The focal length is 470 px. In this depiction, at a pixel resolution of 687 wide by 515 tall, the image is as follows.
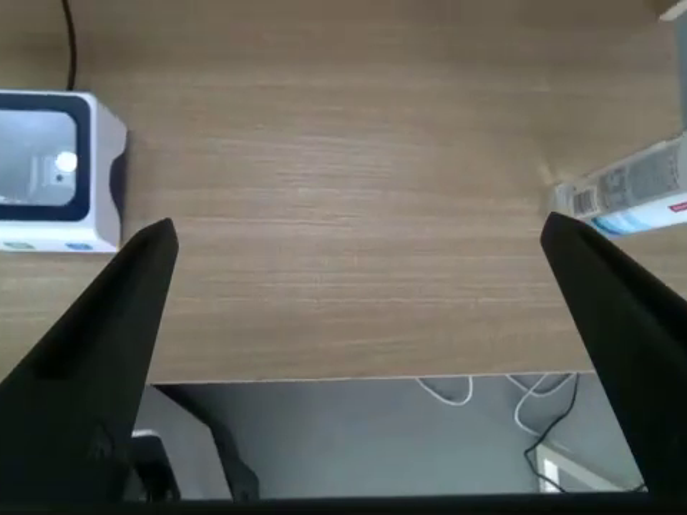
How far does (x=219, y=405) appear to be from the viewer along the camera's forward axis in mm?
1053

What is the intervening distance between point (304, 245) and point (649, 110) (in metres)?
0.35

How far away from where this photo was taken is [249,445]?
1050 millimetres

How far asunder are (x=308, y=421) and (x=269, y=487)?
0.17 meters

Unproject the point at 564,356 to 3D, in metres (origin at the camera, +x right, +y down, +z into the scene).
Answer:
(0.192, 0.087, 0.417)

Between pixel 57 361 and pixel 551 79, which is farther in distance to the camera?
pixel 551 79

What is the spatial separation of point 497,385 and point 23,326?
3.384ft

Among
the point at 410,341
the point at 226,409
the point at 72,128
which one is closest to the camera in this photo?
the point at 72,128

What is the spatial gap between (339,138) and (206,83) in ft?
0.42

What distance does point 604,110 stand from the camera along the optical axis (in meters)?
0.45

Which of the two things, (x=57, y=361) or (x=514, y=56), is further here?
(x=514, y=56)

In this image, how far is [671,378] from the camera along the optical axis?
0.08 metres

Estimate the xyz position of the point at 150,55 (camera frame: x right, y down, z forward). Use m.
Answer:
(-0.171, -0.180, 0.403)

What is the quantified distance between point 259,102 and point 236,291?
168 mm

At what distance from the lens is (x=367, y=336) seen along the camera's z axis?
0.40m

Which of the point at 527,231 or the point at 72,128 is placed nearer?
the point at 72,128

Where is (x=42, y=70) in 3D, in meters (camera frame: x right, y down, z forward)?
(-0.261, -0.162, 0.389)

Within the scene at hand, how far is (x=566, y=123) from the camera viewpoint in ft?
1.46

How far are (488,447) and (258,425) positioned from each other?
54.3 centimetres

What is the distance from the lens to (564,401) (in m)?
1.17

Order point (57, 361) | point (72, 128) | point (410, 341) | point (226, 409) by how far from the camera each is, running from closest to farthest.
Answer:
point (57, 361) → point (72, 128) → point (410, 341) → point (226, 409)

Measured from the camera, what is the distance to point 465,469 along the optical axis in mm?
1102

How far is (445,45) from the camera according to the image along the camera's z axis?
0.44 m
